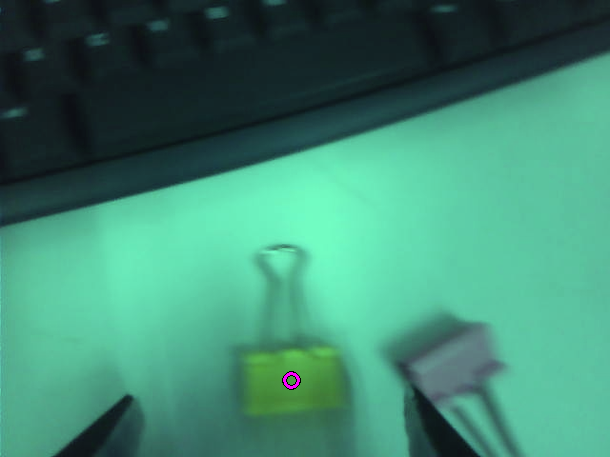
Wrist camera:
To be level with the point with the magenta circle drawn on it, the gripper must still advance 17 millimetres.
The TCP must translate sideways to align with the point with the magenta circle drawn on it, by 3 millimetres right.
